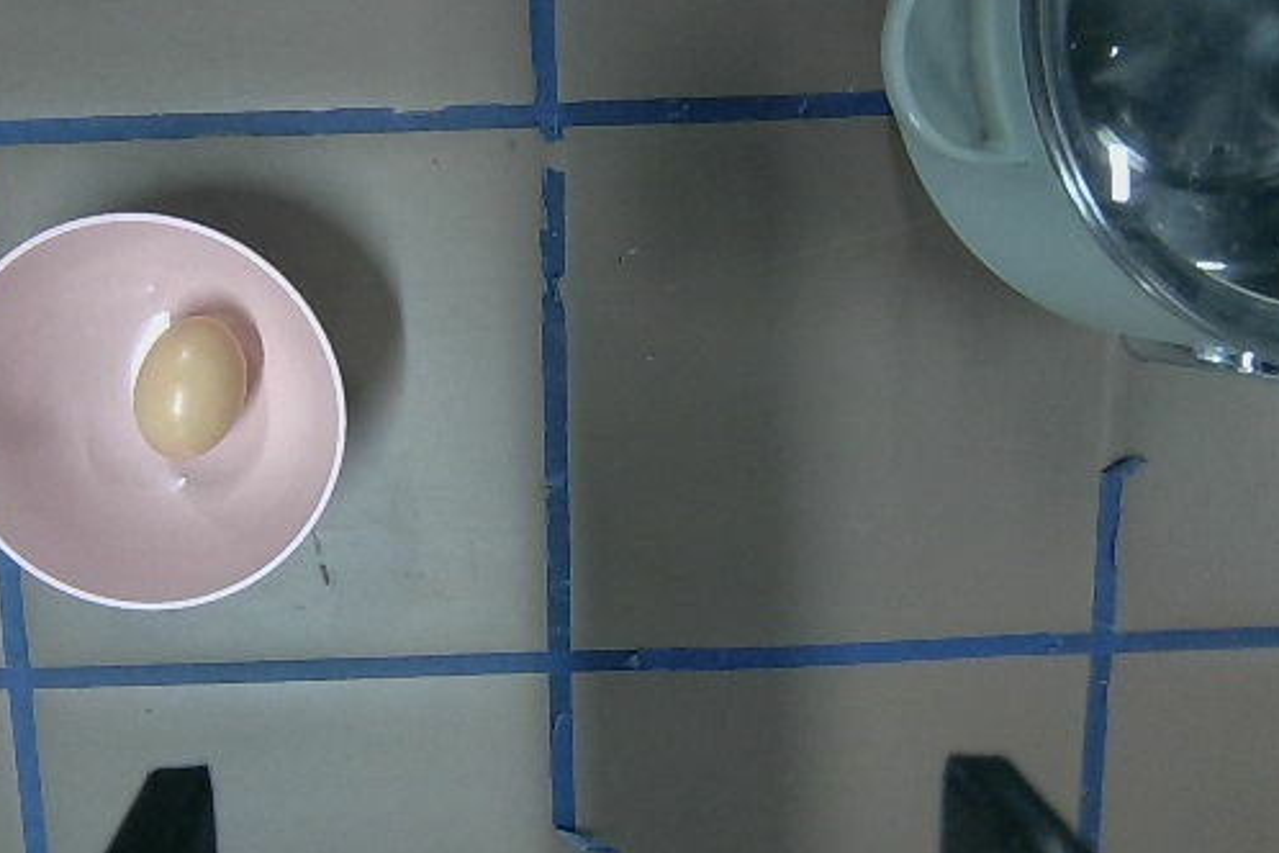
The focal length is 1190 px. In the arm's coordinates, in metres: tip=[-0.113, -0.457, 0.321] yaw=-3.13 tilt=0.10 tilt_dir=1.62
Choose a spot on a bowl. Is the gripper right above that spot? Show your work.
Bowl: pixel (119, 525)
Spot straight below the gripper: (504, 342)
Offset right in the picture: about -0.151 m
Offset up in the picture: about -0.066 m
Picture right, in the arm's axes = (cos(yaw), sin(yaw)) = (cos(-3.13), sin(-3.13)) = (-1.000, -0.012)
Picture up, in the arm's axes = (-sin(yaw), cos(yaw)) = (0.012, -1.000)
Move = offset right * picture right + offset up * picture up = -0.151 * (-1.000, -0.012) + (-0.066) * (0.012, -1.000) = (0.150, 0.068) m
Target = tip + move = (-0.113, -0.457) + (0.150, 0.068) = (0.037, -0.389) m
Length of the move = sqrt(0.150^2 + 0.068^2) = 0.165 m
Lined up (within 0.02 m)? 0.165 >= 0.02, so no
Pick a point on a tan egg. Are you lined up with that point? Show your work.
Tan egg: pixel (193, 373)
Spot straight below the gripper: (504, 342)
Offset right in the picture: about -0.117 m
Offset up in the picture: about -0.005 m
Picture right, in the arm's axes = (cos(yaw), sin(yaw)) = (cos(-3.13), sin(-3.13)) = (-1.000, -0.012)
Picture up, in the arm's axes = (-sin(yaw), cos(yaw)) = (0.012, -1.000)
Move = offset right * picture right + offset up * picture up = -0.117 * (-1.000, -0.012) + (-0.005) * (0.012, -1.000) = (0.117, 0.006) m
Target = tip + move = (-0.113, -0.457) + (0.117, 0.006) = (0.004, -0.451) m
Length of the move = sqrt(0.117^2 + 0.006^2) = 0.117 m
Lined up (within 0.02 m)? 0.117 >= 0.02, so no
